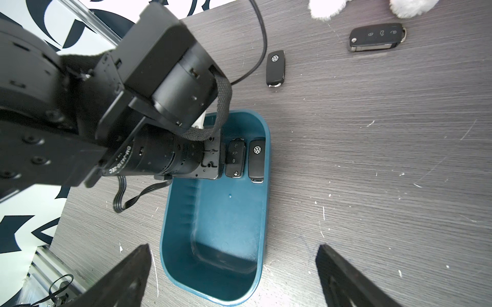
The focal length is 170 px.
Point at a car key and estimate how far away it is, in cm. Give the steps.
Location: (378, 36)
Edge pixels: (376, 24), (378, 49)
Size in the image = √((378 - 376)² + (49 - 24)²) = 25 px
Real size ≈ 3.7 cm
Depth = focal length × real size / size in the image = 170 × 3.7 / 25 = 25.2 cm
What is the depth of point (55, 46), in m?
0.557
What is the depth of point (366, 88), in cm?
26.2
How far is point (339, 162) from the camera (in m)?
0.253
